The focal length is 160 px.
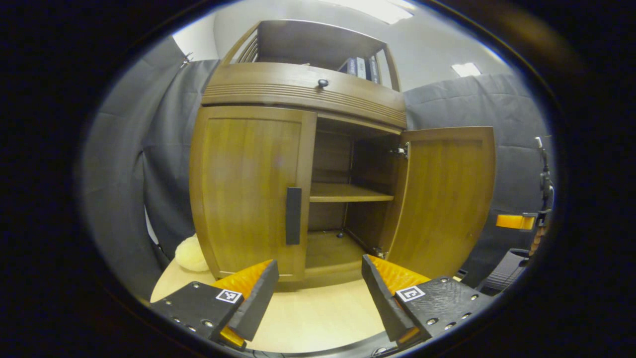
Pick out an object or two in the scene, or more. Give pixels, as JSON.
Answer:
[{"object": "top shelf", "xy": [318, 58]}, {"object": "wooden shoe cabinet", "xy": [303, 89]}, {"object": "dark upright handle", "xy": [293, 216]}]

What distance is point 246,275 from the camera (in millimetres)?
93

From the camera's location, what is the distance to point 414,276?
0.255 feet

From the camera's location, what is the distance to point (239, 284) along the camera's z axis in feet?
0.259

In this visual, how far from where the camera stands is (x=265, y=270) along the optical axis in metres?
0.107

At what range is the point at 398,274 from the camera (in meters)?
0.086

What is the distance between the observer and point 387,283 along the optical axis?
0.253 ft

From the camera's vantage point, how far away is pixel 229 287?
72 mm
